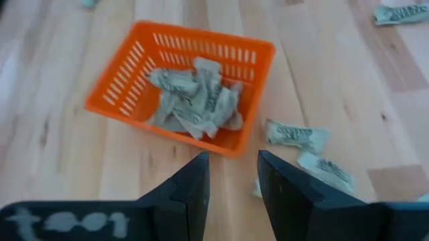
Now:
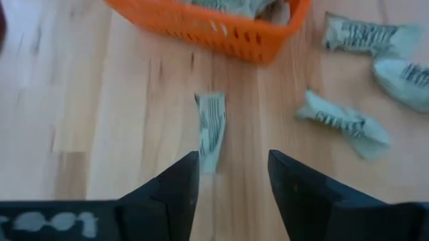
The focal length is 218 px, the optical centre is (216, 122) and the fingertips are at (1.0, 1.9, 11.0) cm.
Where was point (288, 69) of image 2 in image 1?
[244, 158]
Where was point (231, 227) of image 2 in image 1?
out of view
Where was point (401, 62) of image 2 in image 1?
[314, 157]
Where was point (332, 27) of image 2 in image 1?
[271, 129]
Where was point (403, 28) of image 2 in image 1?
[316, 131]
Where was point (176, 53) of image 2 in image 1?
[161, 145]
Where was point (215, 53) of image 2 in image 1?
[191, 147]
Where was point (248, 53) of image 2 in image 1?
[215, 152]
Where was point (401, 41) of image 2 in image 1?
[316, 140]
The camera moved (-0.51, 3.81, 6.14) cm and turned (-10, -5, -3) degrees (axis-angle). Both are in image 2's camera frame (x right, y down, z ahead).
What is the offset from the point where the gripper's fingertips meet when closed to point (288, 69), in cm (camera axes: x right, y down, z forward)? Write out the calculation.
In image 1: (244, 158)
Lens distortion: small
With the camera's turn undone = (244, 158) rotated by (10, 5, 3) degrees = (262, 122)
Shift in y = 122 - 69 = 53 px
Pixels from centre = 122 - 122 = 0 px
Depth = (focal length * move down - pixels from centre * move ahead) / shift = (218 * 3.81 - 0 * 6.14) / 53 = (830.58 - 0) / 53 = 830.58 / 53 = 15.7 cm
Right of the camera = (x - centre x) * depth / focal length = (288 - 216) * 15.7 / 218 = 5.2 cm
Down from the camera = (y - centre y) * depth / focal length = (69 - 122) * 15.7 / 218 = -3.8 cm
From the fingertips = (right, down, depth) - fingertips = (5.2, -3.8, 15.7) - (1.0, 1.9, 11.0) = (4.2, -5.7, 4.7) cm
Between the fingers? no
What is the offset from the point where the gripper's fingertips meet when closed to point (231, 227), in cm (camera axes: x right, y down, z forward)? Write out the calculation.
In image 1: out of view, so can't triangulate
Depth ~ 13.6 cm
Right of the camera = (x - centre x) * depth / focal length = (231 - 216) * 13.6 / 218 = 0.9 cm
Down from the camera = (y - centre y) * depth / focal length = (227 - 122) * 13.6 / 218 = 6.6 cm
From the fingertips = (right, down, depth) - fingertips = (0.9, 6.6, 13.6) - (1.0, 1.9, 11.0) = (-0.1, 4.7, 2.6) cm
Between the fingers? no
